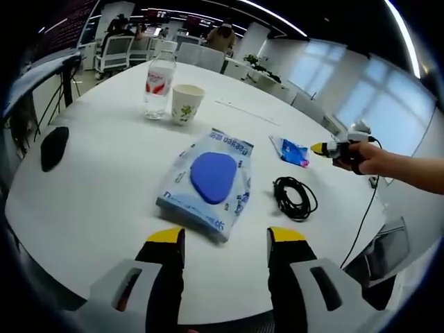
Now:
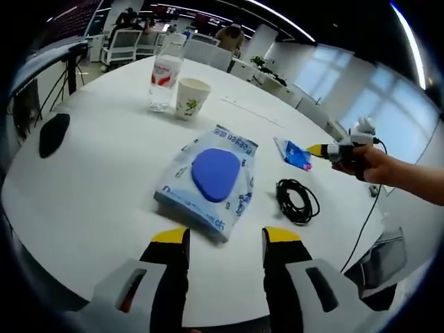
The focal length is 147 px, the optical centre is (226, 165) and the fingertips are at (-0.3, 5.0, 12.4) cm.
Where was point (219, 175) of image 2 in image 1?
[217, 178]
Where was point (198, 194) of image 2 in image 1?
[198, 197]
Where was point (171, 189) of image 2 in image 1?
[172, 194]
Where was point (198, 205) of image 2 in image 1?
[198, 207]
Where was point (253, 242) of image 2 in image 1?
[253, 241]
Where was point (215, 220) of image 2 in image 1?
[215, 221]
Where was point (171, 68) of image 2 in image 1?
[164, 76]
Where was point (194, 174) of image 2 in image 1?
[193, 178]
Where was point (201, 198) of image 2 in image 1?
[201, 201]
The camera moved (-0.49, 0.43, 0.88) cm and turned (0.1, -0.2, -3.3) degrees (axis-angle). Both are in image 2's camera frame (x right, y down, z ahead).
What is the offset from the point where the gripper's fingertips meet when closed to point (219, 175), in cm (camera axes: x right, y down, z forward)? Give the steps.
In image 1: (217, 178)
Lens distortion: small
With the camera's turn undone = (217, 178) rotated by (-0.1, 0.2, 3.3) degrees = (217, 178)
Disparity in y = 178 - 175 = 3 px, too small to triangulate
Estimated depth ≈ 22.4 cm
Right of the camera = (x - centre x) × depth / focal length = (219 - 226) × 22.4 / 147 = -1.1 cm
Down from the camera = (y - centre y) × depth / focal length = (175 - 165) × 22.4 / 147 = 1.5 cm
From the fingertips = (right, down, depth) - fingertips = (-1.1, 1.5, 22.4) - (-0.3, 5.0, 12.4) = (-0.8, -3.5, 10.0) cm
Would closing now pinch that exact spot? no
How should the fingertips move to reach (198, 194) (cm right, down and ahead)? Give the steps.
In image 1: (198, 197)
Lens distortion: small
With the camera's turn undone = (198, 197) rotated by (-0.1, 0.2, 3.3) degrees = (197, 196)
Disparity in y = 196 - 194 = 2 px, too small to triangulate
Estimated depth ≈ 19.3 cm
Right of the camera ≈ -3.8 cm
Down from the camera ≈ 3.9 cm
From the fingertips = (right, down, depth) - fingertips = (-3.8, 3.9, 19.3) - (-0.3, 5.0, 12.4) = (-3.5, -1.1, 6.9) cm
Would closing now pinch that exact spot? no
